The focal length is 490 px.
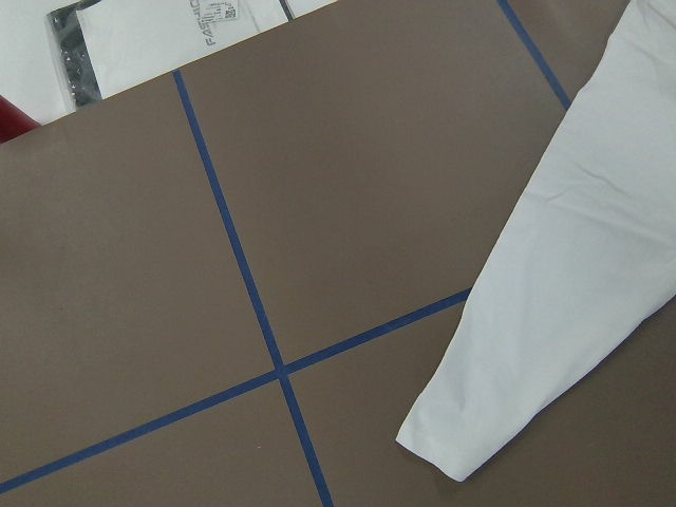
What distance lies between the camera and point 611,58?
553mm

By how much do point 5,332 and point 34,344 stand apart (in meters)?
0.041

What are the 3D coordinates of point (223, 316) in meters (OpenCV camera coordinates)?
(-0.124, 0.065, 0.530)

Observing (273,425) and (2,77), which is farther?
(2,77)

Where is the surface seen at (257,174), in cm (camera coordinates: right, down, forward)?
(-9.4, -9.5, 56.9)

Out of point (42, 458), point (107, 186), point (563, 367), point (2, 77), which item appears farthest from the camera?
point (2, 77)

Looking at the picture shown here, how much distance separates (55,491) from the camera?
1.646 feet

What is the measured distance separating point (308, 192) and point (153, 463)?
327mm

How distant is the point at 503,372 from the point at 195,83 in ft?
1.602

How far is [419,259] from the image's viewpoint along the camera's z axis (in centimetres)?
52.2

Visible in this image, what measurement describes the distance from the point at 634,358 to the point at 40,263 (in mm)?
646

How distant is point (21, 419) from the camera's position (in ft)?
1.722

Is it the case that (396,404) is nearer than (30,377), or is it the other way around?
(396,404)

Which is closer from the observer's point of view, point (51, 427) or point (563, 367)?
point (563, 367)

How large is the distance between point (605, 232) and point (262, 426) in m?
0.401

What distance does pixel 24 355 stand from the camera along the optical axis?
0.543m

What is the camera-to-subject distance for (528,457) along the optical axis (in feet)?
1.512

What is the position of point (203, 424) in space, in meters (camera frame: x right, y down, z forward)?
(-0.138, 0.172, 0.503)

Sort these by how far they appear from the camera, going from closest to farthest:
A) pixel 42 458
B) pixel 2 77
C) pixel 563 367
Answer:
pixel 563 367, pixel 42 458, pixel 2 77

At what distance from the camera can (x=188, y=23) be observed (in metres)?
0.755

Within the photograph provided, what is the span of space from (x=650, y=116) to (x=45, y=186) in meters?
0.700

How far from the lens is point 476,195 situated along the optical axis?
20.95 inches

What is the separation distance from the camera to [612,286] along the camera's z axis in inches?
19.19
